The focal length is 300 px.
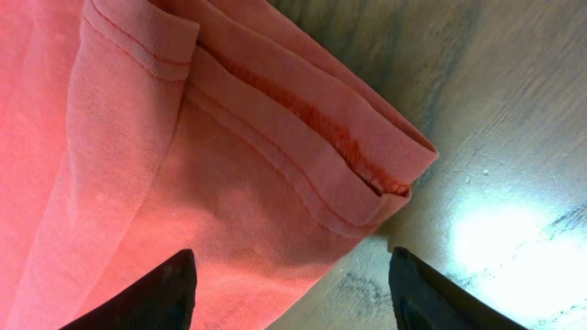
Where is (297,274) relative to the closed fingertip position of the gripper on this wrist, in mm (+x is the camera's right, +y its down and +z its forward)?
(3, 5, 11)

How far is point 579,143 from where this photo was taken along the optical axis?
8.2 centimetres

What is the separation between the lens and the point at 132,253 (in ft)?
0.44

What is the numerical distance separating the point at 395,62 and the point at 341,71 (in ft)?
0.05

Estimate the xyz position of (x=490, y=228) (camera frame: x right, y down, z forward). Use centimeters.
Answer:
(6.3, 2.1, 9.4)

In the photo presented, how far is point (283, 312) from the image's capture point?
11.8cm

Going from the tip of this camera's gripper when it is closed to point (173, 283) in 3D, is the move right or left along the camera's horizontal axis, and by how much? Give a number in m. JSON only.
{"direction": "left", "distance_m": 0.031}

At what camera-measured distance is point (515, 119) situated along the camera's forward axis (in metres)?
0.08

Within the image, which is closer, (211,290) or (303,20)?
(303,20)

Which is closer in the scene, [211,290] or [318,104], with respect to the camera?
[318,104]

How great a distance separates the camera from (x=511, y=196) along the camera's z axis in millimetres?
90

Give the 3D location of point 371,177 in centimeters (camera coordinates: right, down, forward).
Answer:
(2.4, 0.4, 8.7)

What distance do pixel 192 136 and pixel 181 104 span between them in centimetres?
1.2

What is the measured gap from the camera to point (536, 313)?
96 millimetres

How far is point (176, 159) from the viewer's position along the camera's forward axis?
0.11m

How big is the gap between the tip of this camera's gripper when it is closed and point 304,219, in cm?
1.8

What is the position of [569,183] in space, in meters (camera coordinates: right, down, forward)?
(0.080, 0.006, 0.085)

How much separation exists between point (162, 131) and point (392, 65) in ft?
0.26

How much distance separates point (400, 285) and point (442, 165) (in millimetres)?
39

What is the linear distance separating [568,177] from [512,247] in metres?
0.03

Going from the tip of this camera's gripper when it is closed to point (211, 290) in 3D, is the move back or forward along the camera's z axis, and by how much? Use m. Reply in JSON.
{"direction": "forward", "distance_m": 0.031}

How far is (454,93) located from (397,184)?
3.2cm

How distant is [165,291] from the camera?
73 mm

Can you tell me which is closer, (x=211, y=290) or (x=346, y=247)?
(x=346, y=247)

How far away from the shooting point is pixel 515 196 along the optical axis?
0.09m
